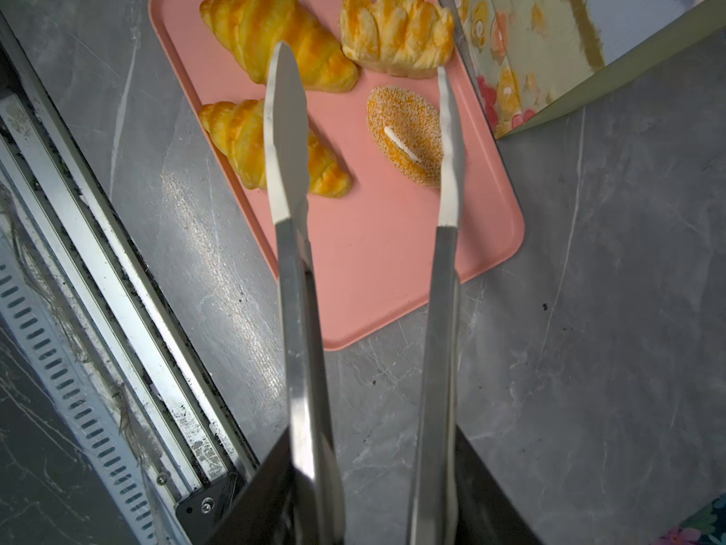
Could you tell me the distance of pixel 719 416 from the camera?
388 mm

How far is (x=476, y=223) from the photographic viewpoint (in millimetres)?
339

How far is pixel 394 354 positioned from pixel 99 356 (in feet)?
0.999

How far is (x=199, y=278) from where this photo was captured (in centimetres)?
32.6

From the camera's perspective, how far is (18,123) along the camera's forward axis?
298 millimetres

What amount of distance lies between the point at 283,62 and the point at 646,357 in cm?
49.3

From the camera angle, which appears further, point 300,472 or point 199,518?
point 199,518

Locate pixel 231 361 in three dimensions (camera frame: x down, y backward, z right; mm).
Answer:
(89, -335, -140)

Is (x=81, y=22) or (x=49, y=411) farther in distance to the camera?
(x=49, y=411)

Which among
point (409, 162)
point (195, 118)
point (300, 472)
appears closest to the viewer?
point (300, 472)

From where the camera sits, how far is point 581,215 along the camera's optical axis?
35.2 cm

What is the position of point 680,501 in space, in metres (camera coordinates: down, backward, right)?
(0.278, -0.393, 0.411)

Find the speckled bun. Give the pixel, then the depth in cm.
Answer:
[404,132], 27.8 cm

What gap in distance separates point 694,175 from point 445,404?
1.637 ft

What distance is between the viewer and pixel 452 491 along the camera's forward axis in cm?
7.2

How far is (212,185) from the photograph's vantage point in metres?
0.319

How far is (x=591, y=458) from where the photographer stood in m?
0.378

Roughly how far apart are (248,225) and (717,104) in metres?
0.570
